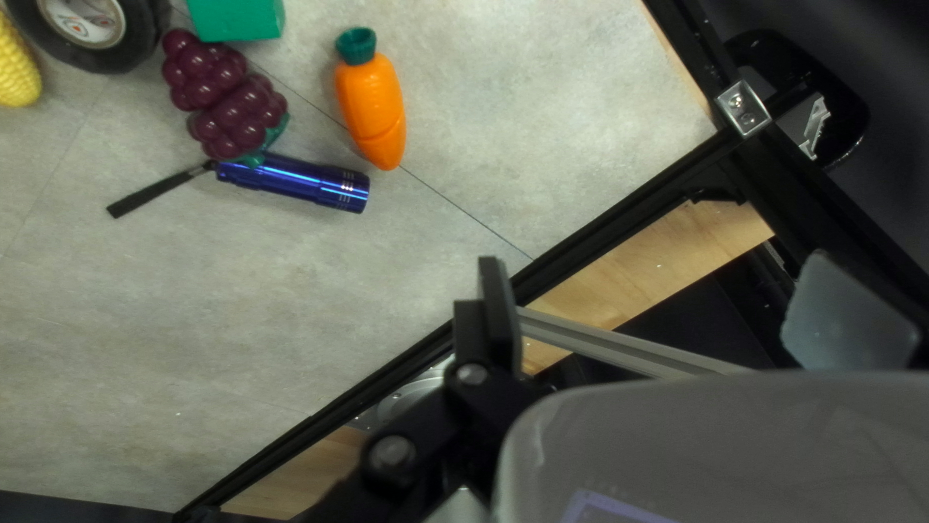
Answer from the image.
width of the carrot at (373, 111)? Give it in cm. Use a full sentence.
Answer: The breadth of the carrot at (373, 111) is about 3.4 centimeters.
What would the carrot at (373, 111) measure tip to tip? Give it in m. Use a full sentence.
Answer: The actual length of the carrot at (373, 111) is close to 0.079 meters.
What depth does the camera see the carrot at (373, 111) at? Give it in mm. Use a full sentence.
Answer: In camera coordinates, the carrot at (373, 111) has a depth of 273 millimeters.
